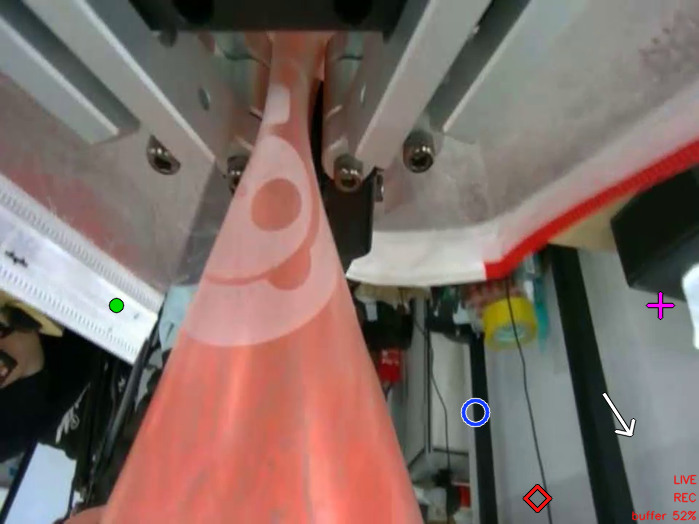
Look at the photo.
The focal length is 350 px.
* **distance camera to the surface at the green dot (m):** 0.195
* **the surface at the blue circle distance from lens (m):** 1.136
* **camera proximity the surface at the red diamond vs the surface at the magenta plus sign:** surface at the magenta plus sign
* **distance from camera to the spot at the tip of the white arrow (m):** 0.637
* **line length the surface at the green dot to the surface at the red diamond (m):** 0.992
